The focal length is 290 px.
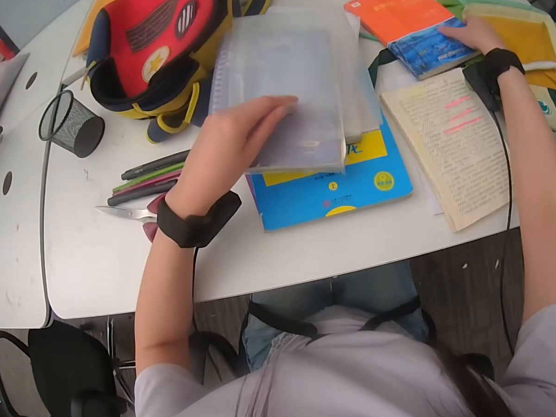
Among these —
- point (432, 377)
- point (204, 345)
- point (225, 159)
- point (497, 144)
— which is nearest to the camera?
point (432, 377)

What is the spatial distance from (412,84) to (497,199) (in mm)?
197

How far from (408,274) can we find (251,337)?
1.096 ft

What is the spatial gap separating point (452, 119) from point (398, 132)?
85 mm

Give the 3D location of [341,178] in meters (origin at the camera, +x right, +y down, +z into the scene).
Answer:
(0.072, -0.035, 0.323)

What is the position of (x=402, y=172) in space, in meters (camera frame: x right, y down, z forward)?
(0.144, -0.045, 0.311)

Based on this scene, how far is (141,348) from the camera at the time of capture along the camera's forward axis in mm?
280

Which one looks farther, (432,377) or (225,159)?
(225,159)

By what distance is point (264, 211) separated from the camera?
0.330m

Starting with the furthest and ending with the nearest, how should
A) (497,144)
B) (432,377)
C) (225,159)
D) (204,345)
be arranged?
(204,345)
(497,144)
(225,159)
(432,377)

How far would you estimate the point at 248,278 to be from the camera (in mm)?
326

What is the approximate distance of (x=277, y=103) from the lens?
0.252m

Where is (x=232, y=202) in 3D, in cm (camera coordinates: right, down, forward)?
(-5.1, -0.7, 31.2)

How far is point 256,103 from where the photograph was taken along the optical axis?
241mm

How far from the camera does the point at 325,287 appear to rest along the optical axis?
22.45 inches

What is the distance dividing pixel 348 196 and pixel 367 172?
0.122 feet

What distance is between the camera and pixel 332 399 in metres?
0.177

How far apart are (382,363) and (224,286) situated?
202 mm

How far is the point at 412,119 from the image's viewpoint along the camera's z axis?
335 millimetres

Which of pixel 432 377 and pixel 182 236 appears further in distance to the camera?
pixel 182 236

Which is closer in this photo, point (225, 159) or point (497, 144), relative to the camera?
point (225, 159)

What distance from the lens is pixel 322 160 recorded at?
282mm

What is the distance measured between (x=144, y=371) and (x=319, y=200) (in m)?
0.277
